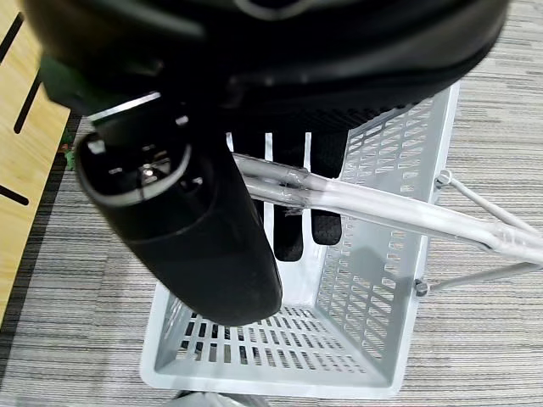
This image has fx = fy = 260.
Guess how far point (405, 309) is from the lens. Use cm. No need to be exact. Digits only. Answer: 25
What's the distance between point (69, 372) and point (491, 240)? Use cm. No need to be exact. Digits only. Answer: 75
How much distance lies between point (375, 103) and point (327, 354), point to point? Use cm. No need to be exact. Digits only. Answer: 28
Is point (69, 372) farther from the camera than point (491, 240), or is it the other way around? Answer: point (69, 372)
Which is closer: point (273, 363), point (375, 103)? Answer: point (375, 103)
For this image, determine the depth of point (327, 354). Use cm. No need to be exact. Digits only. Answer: 27
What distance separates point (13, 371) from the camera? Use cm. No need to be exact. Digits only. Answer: 53
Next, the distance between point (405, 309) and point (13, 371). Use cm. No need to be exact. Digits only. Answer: 78
